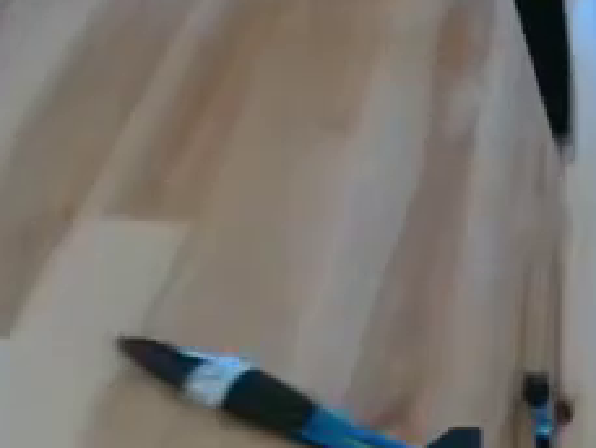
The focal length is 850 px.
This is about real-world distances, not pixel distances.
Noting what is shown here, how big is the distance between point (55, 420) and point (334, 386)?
0.079 metres

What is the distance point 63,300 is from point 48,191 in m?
0.055

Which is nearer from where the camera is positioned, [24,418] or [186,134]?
[24,418]

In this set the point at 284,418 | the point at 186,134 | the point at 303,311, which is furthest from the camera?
the point at 186,134

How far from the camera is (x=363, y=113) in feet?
1.119

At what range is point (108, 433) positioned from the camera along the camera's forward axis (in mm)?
254

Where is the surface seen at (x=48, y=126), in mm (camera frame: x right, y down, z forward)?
(-91, -36, 363)

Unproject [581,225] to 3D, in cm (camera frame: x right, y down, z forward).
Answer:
(9.7, -0.1, 28.1)

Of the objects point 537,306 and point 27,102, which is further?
point 27,102

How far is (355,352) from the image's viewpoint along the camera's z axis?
25.9 cm

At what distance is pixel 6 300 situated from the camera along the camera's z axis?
29.9 cm

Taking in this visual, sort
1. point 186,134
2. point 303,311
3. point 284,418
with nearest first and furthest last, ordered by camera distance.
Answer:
1. point 284,418
2. point 303,311
3. point 186,134

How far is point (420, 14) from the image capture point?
1.265 feet

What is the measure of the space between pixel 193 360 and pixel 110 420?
0.029 m

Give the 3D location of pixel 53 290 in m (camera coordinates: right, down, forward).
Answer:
(-0.076, 0.023, 0.299)

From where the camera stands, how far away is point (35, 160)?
1.142 ft

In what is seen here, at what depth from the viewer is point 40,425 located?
26.1cm

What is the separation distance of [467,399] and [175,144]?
0.159m

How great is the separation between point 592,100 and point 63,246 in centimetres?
20.2

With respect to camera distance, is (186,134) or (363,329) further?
(186,134)

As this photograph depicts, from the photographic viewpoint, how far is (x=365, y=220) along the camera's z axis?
0.299 m

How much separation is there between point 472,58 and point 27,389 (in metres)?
0.211

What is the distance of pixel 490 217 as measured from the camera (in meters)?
0.291
